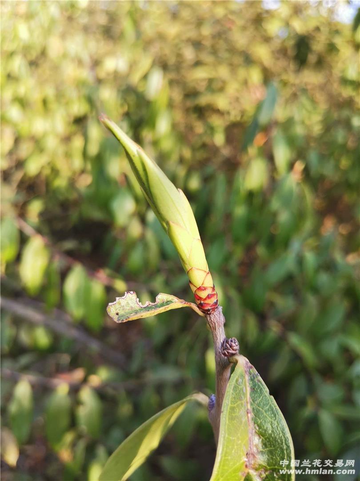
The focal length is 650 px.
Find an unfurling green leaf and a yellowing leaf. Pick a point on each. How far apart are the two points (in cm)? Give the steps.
Unfurling green leaf: pixel (171, 216), depth: about 17.1 cm
Yellowing leaf: pixel (145, 310), depth: about 17.9 cm
Difference across the image: about 2.6 cm
Depth difference = 17.9 - 17.1 = 0.8 cm
Distance = sqrt(difference across the image^2 + depth difference^2) = sqrt(2.6^2 + 0.8^2) = 2.7 cm
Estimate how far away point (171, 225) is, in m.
0.171
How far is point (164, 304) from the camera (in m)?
0.180
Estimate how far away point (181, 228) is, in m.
0.172
